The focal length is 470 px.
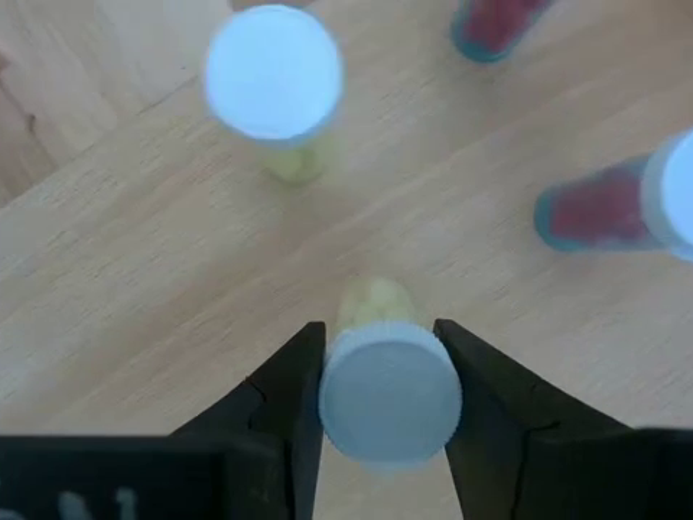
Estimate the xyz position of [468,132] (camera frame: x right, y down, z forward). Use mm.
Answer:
(39, -41, 152)

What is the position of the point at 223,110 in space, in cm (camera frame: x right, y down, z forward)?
(-2.4, -2.9, 8.9)

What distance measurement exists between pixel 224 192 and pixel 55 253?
58 millimetres

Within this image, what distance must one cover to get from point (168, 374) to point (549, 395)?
11.6 cm

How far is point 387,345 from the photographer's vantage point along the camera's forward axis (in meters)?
0.080

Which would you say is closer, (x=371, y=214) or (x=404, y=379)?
(x=404, y=379)

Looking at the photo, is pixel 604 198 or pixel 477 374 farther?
pixel 604 198

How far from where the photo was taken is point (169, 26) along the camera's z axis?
0.193m

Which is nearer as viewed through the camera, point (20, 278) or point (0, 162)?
point (20, 278)

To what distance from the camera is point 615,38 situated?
15.4cm

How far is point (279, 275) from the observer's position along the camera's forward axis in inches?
5.85

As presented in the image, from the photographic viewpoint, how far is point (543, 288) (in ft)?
0.499

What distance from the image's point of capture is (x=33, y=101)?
0.623 ft

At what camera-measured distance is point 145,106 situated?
0.191m

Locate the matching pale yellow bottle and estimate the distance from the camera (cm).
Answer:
[275, 80], 8.9 cm

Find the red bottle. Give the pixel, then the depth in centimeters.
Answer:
[672,195], 9.4 centimeters

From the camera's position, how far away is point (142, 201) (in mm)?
147

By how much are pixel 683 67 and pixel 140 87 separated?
19.9 cm

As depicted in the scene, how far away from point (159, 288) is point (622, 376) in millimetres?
152
